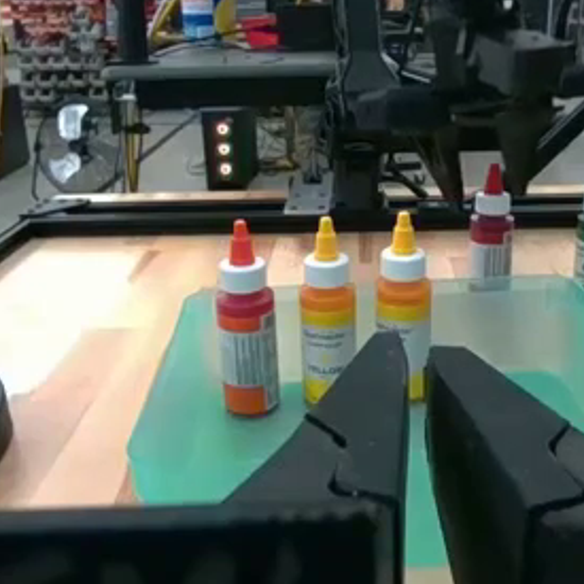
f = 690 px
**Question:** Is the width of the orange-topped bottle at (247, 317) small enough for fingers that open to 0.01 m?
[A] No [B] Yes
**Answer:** A

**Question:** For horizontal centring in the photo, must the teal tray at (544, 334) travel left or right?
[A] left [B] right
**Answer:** A

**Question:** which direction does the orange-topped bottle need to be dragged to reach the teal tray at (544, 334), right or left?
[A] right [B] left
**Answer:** A

